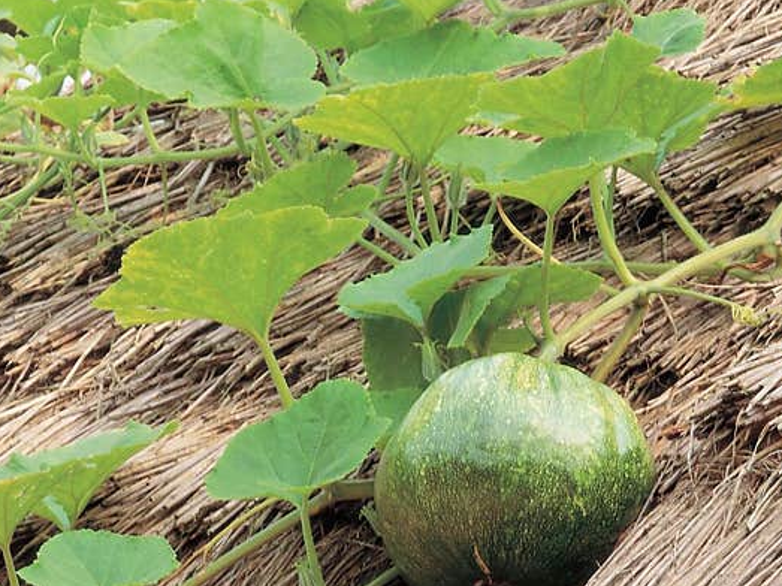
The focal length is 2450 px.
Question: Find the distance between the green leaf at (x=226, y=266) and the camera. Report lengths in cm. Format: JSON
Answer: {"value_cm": 216.6}

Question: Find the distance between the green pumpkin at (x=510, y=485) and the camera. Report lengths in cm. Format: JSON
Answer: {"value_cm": 204.3}

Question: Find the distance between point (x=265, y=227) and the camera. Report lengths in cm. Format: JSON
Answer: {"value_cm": 213.5}

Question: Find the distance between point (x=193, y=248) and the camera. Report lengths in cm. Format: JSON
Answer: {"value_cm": 213.8}

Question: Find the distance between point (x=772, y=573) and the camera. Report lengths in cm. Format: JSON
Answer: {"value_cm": 193.6}

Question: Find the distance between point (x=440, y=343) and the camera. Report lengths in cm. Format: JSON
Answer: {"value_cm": 226.9}

